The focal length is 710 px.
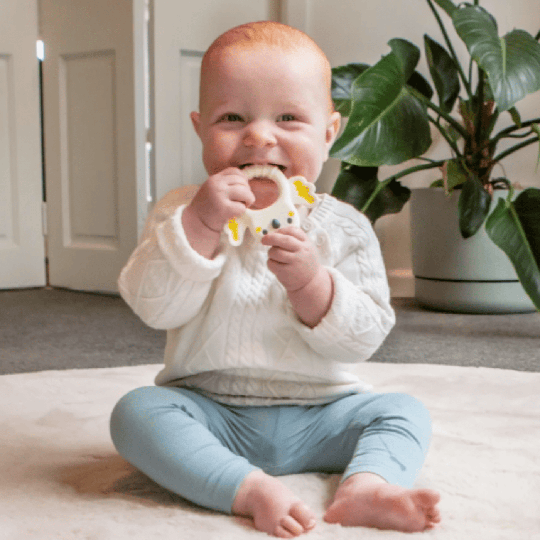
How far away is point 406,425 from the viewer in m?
0.79

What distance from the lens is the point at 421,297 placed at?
90.6 inches

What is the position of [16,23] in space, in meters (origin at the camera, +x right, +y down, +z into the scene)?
(-0.97, -0.94, 2.70)

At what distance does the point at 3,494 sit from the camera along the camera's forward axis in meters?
0.77

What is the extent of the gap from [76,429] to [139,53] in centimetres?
168

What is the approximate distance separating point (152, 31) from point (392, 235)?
3.64 feet

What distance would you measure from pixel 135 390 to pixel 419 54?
1.54 m

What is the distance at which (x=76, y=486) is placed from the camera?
2.63 ft

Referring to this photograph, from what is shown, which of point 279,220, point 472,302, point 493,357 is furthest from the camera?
point 472,302

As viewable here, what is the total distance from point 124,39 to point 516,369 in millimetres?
1706

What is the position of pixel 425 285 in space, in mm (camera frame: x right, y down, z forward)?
(497, 50, 2270)

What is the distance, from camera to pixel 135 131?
2.42 meters

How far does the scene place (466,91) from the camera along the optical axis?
2156 mm

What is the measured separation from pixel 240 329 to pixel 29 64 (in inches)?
89.1

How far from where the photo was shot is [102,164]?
257cm

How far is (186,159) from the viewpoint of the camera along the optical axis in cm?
245

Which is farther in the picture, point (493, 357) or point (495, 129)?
point (495, 129)

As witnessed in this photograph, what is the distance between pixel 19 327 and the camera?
199 cm

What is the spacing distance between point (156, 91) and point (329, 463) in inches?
70.9

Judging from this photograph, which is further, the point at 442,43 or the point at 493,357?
the point at 442,43

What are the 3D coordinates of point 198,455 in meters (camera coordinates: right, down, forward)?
(-0.07, 0.19, 0.73)

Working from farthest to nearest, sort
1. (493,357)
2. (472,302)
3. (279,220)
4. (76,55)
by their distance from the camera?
1. (76,55)
2. (472,302)
3. (493,357)
4. (279,220)
